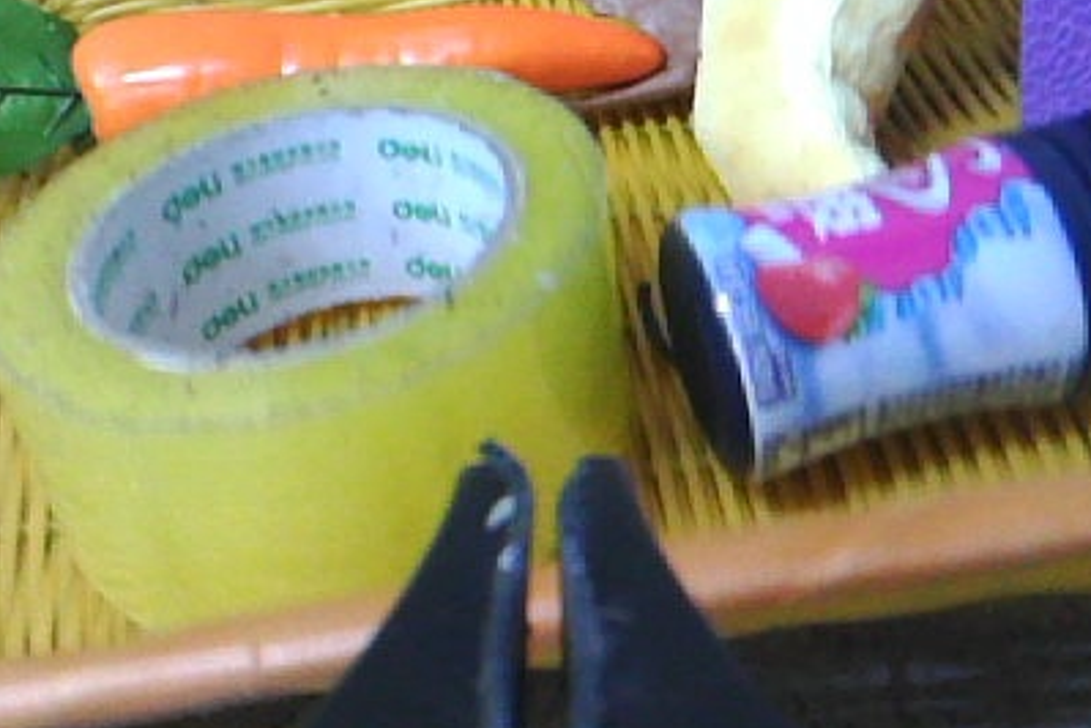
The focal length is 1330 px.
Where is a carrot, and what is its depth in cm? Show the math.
Location: (140, 67)
Endpoints: (76, 80), (631, 25)
Apparent size = √((631 - 76)² + (80 - 25)²) = 558 px
Physical size ≈ 13.6 cm
Distance = focal length · physical size / apparent size = 1330 · 13.6 / 558 = 32.4 cm
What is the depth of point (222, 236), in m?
0.278
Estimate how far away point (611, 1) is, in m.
0.344
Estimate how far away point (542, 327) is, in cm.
21.1
